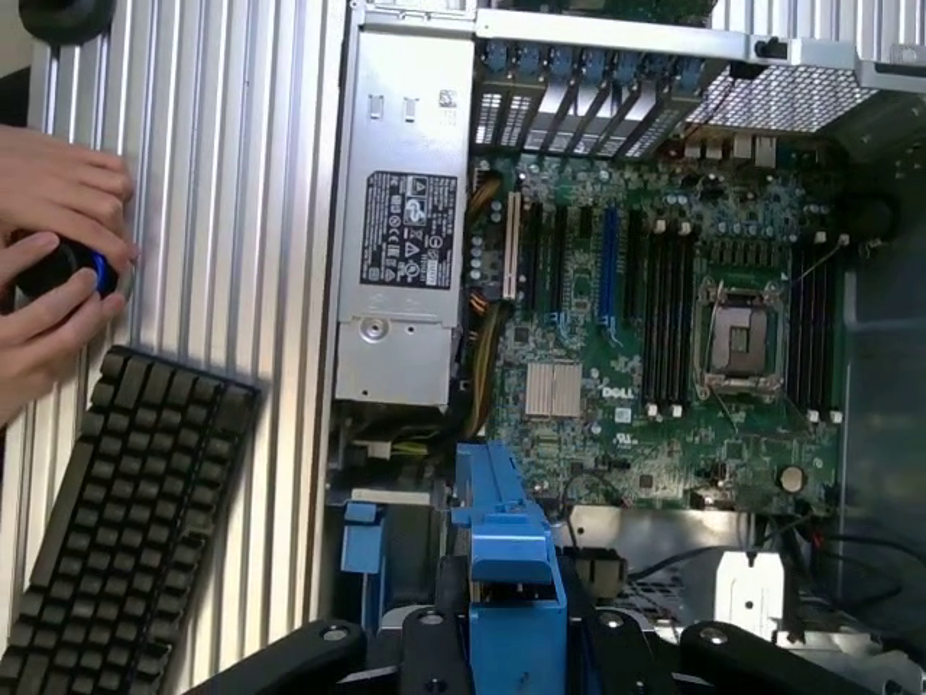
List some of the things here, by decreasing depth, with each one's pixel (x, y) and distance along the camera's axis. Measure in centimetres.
- green motherboard: [672, 338], 47.2 cm
- black round object: [865, 217], 45.4 cm
- black keyboard: [158, 446], 43.9 cm
- black round object: [68, 257], 43.0 cm

